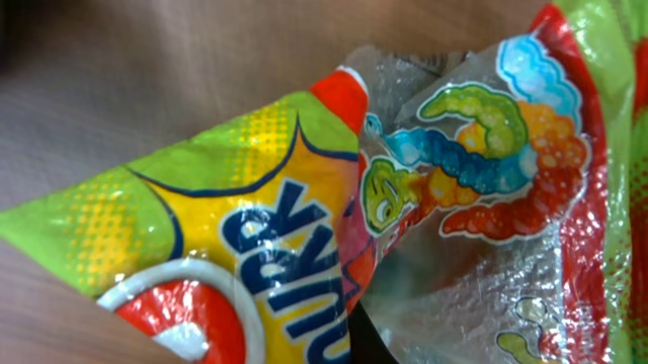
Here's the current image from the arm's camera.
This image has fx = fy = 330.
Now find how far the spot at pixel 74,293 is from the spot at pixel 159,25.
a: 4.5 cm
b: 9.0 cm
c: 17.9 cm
b
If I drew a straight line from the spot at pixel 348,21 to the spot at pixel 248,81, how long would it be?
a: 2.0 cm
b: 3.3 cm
b
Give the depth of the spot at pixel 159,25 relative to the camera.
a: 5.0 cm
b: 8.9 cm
b
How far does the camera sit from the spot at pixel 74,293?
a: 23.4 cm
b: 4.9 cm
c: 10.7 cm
c
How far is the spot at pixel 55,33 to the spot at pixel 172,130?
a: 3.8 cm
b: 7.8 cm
a
